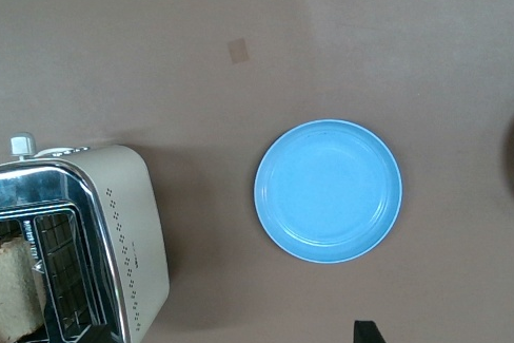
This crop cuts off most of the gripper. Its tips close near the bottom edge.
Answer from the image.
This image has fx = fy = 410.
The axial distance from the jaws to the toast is 22.7 cm.
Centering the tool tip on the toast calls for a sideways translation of 24.6 cm left.
